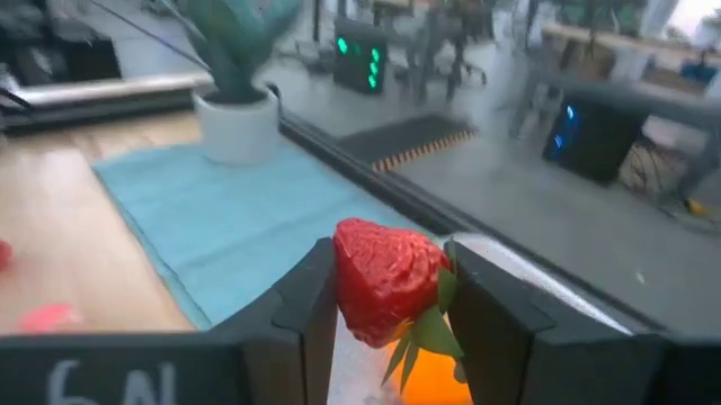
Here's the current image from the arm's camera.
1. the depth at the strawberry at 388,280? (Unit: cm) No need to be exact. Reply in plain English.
The estimated depth of the strawberry at 388,280 from the camera is 9 cm.
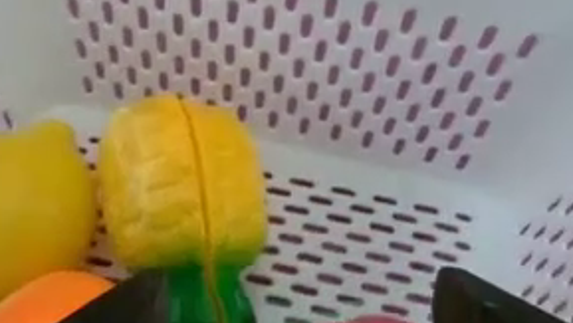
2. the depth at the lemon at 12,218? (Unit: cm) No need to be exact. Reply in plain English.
The estimated depth of the lemon at 12,218 from the camera is 16 cm.
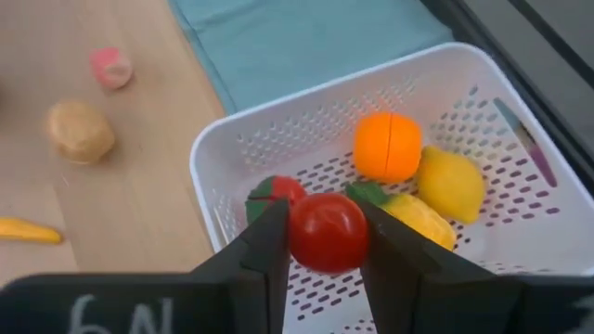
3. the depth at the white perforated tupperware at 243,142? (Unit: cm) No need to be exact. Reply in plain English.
The estimated depth of the white perforated tupperware at 243,142 from the camera is 19 cm.
